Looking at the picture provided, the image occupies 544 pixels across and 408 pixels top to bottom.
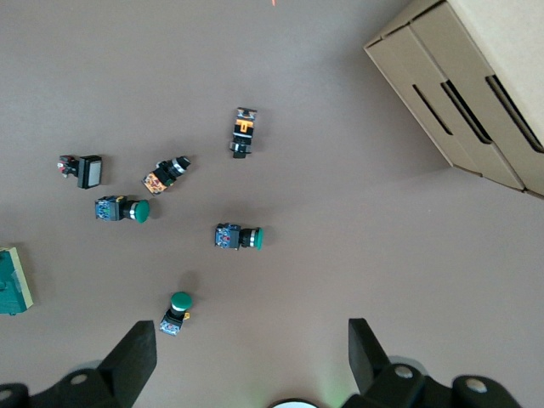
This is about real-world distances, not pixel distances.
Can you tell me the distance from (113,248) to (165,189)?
0.492ft

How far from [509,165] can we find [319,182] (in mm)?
263

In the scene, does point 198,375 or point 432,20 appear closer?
point 432,20

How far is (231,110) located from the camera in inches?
20.17

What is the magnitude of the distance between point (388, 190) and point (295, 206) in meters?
0.16

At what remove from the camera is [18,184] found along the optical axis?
54.7 centimetres

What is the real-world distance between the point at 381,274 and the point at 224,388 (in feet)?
1.31

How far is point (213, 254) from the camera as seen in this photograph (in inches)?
23.07

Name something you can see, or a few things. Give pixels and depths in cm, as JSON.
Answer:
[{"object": "table", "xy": [252, 356], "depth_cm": 65.2}]

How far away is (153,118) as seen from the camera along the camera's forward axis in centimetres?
51.5

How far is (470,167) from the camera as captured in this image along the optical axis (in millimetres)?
469

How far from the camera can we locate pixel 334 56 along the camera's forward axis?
48.8cm

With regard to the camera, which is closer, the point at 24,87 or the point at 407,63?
the point at 407,63

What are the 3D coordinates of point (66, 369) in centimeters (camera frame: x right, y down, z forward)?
(-42.2, 33.4, 66.3)

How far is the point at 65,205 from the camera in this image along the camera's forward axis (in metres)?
0.56

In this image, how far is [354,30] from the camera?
0.48m

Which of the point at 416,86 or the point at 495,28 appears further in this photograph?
the point at 416,86

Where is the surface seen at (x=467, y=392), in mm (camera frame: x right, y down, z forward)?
(55, 53, 92)
